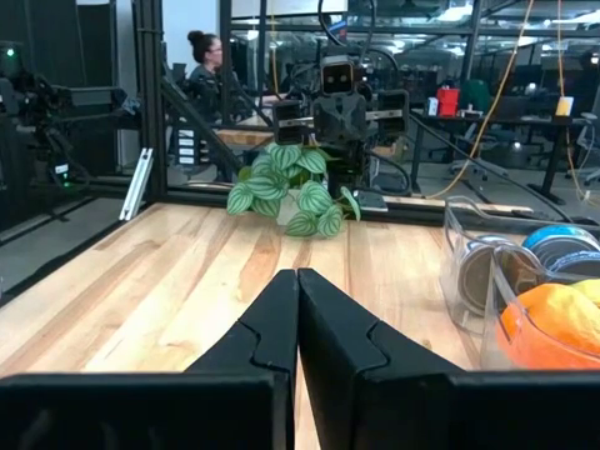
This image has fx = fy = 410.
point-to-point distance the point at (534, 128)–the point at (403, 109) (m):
4.78
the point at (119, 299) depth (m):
0.45
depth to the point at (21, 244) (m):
2.50
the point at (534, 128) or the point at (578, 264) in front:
point at (578, 264)
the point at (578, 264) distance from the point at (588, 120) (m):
5.03
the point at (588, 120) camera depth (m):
4.54
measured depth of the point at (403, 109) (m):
0.58
